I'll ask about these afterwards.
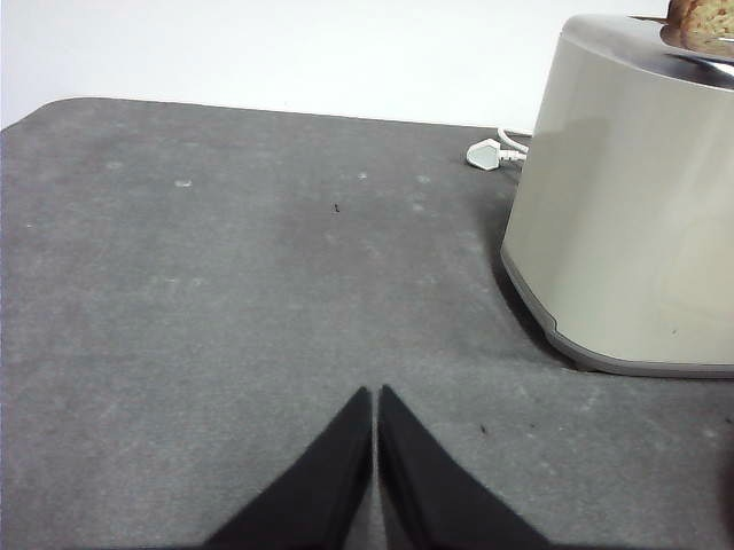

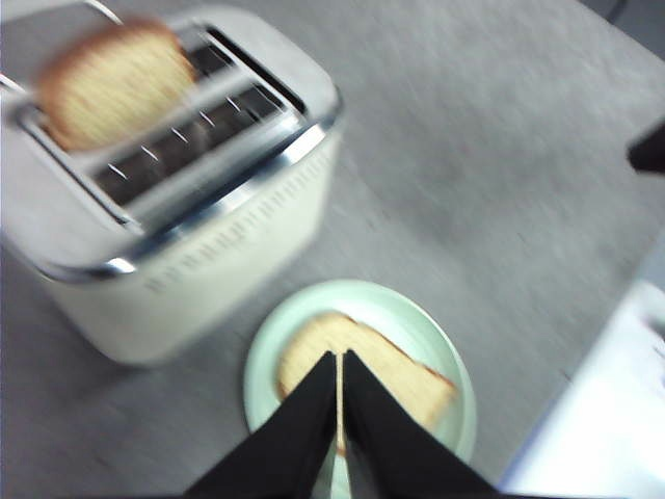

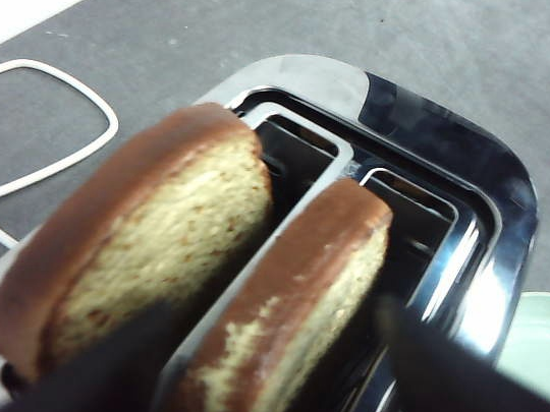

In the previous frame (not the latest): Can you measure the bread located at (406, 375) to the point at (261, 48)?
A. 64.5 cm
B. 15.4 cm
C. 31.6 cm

C

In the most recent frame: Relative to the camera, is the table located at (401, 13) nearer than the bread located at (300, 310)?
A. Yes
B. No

B

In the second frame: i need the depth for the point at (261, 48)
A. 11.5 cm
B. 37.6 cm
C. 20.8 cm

B

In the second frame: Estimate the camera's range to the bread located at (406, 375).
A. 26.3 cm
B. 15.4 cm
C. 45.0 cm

C

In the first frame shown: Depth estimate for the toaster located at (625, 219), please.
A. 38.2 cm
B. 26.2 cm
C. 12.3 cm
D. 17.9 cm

B

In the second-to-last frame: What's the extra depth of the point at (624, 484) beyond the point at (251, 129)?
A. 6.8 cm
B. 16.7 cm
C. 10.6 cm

C

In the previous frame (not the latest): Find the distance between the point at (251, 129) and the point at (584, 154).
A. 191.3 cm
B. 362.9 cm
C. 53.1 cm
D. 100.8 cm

C

